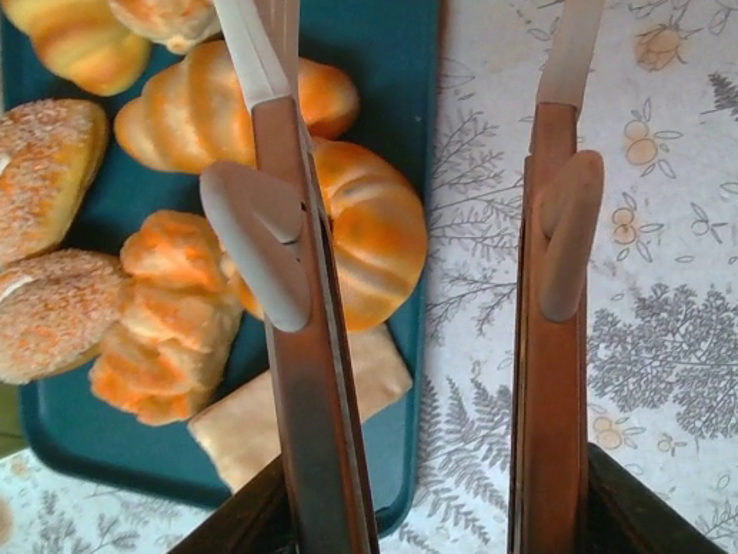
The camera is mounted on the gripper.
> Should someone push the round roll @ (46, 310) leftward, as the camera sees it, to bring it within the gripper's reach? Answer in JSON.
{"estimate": "no"}
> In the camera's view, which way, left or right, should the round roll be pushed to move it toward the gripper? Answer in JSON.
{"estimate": "right"}
